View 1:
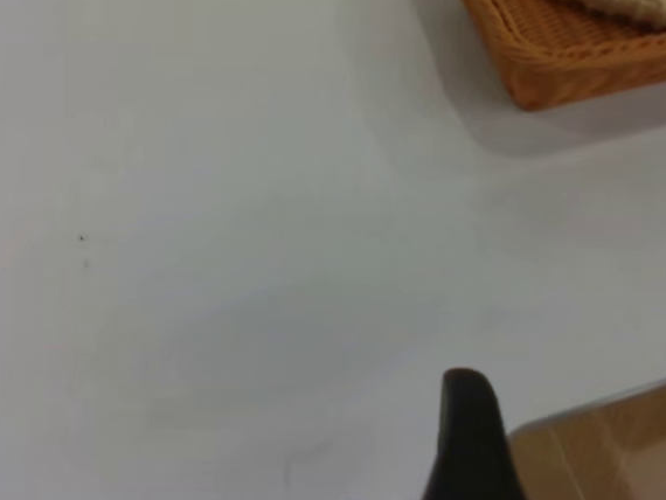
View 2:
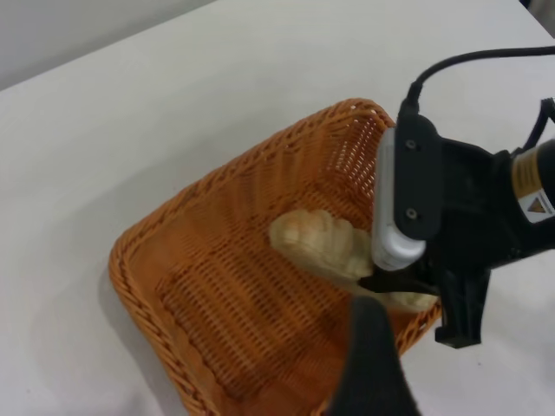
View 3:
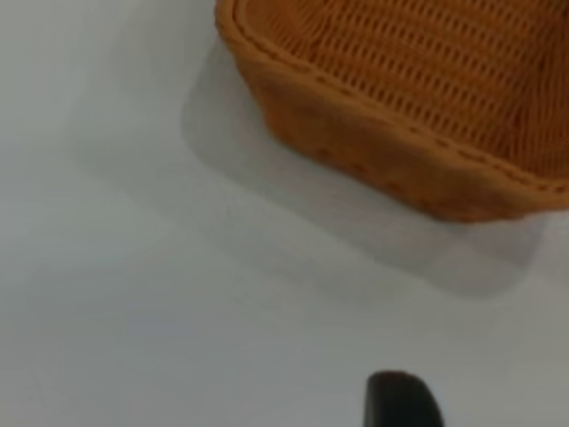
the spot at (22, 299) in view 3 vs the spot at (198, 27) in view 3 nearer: spot at (22, 299) in view 3
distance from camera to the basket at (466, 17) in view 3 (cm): 57.1
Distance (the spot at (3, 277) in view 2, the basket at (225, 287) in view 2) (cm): 18.5
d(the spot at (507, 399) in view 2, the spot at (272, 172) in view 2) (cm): 31.9
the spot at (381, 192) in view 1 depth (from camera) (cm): 49.7
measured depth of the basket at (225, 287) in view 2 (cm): 48.0
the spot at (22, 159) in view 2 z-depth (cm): 49.2
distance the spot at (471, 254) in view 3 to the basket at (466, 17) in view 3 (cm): 15.1
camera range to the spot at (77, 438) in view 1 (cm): 42.5
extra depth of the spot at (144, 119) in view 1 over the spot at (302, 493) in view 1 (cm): 12.3
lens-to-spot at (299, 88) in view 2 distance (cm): 61.2
